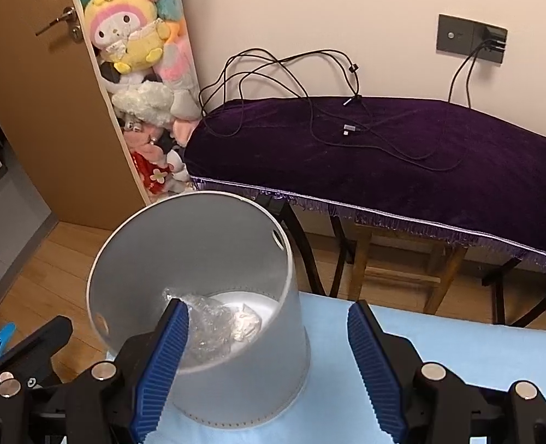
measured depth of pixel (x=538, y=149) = 559 millimeters
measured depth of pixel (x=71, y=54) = 797 millimeters
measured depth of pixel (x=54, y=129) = 1080 millimeters
